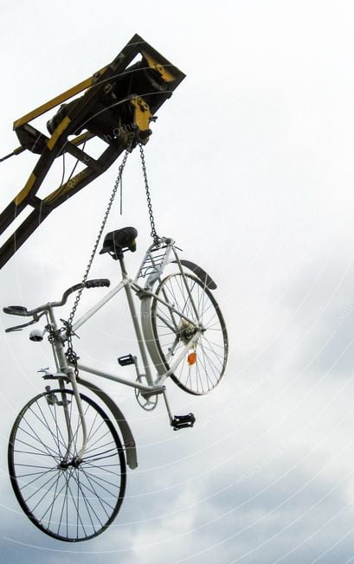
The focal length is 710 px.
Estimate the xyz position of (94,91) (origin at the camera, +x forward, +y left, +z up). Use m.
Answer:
(6.05, 0.71, 1.66)

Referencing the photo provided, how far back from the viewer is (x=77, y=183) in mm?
6602

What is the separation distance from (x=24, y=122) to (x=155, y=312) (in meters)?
2.08

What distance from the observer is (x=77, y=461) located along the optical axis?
16.5 feet

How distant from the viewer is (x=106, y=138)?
6.52 meters

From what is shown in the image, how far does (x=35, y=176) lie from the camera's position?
642 cm

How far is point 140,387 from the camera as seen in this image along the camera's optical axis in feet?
19.0

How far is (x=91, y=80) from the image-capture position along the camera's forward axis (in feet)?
19.9

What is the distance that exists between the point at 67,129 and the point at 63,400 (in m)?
2.46

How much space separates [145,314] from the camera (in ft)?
20.4

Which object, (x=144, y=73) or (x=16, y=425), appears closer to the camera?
(x=16, y=425)

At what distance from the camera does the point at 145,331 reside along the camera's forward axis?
6149 millimetres

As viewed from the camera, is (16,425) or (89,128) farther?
(89,128)

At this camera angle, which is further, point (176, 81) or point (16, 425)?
point (176, 81)

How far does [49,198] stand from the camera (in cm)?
664

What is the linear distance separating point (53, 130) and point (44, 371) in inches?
91.5

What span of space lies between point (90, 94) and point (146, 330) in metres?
2.11

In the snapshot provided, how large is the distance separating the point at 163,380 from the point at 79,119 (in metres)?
2.39

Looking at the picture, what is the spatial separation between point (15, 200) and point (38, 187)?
10.9 inches

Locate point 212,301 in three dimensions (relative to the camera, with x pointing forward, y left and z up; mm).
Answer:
(7511, -377, -206)

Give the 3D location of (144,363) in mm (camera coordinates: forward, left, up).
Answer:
(6016, 272, -693)
